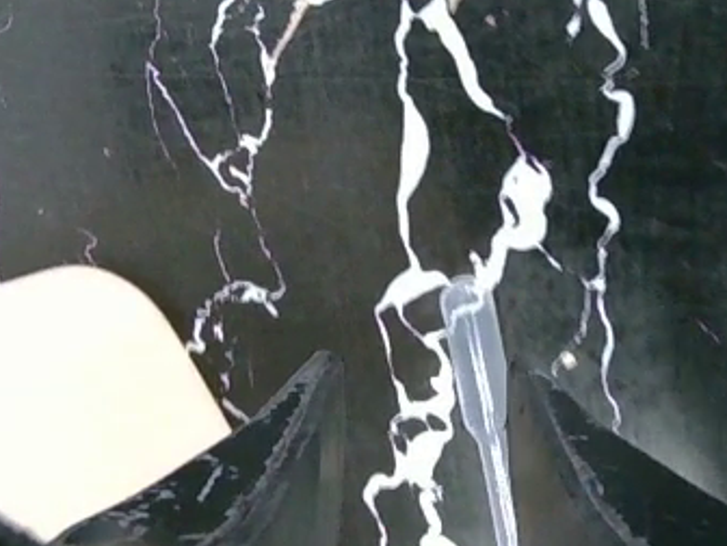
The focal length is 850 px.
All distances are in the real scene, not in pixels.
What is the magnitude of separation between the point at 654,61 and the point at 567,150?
2.6 centimetres

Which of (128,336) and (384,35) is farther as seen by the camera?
(128,336)

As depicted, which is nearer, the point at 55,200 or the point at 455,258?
the point at 455,258

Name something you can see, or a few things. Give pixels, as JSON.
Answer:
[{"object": "thin clear pipette", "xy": [479, 380]}]

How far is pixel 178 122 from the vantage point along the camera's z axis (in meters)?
0.214

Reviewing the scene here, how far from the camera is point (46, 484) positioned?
6.85 inches

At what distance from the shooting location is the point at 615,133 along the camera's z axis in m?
0.178

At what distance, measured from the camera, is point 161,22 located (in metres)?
0.208

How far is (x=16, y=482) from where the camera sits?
0.551 feet

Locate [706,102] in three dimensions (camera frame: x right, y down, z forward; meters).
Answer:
(0.071, -0.035, 0.170)

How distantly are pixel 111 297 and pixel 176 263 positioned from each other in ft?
0.060

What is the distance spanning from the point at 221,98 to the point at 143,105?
2.2cm

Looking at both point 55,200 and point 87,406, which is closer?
point 87,406

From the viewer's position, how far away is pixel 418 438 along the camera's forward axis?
21.5cm

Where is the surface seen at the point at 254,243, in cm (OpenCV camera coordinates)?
(-2.7, -0.7, 21.6)

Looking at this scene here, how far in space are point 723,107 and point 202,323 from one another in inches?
5.48

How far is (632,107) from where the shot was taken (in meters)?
0.175

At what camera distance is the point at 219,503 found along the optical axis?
0.084 meters
